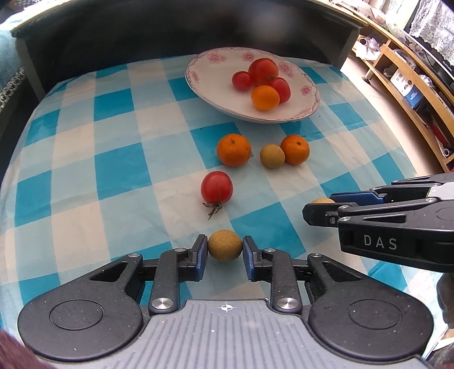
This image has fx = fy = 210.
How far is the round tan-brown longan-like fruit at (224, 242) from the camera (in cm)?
15.1
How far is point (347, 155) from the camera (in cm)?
24.6
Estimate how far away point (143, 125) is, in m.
0.223
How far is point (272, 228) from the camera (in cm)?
19.0
